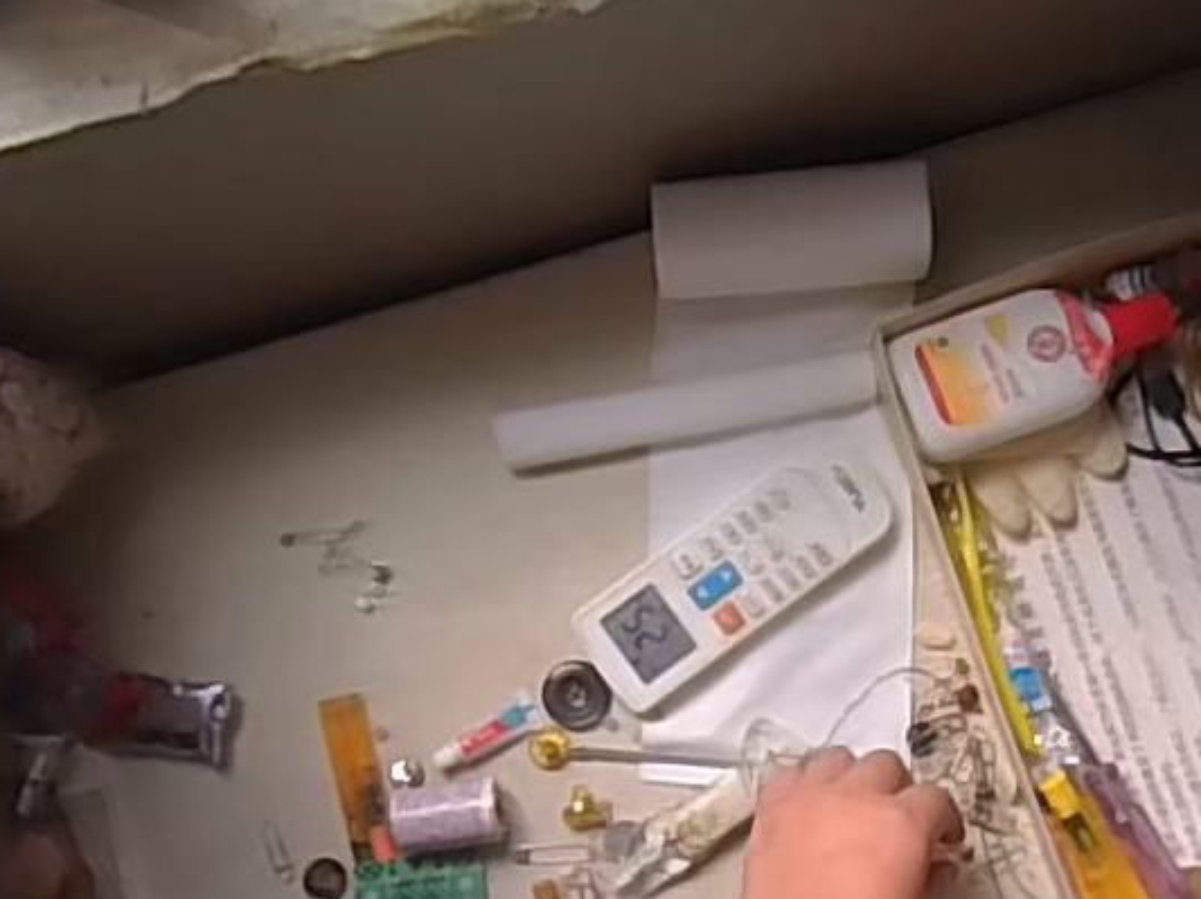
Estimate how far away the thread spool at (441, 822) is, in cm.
60.7
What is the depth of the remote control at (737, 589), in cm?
62.8
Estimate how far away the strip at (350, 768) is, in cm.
62.0
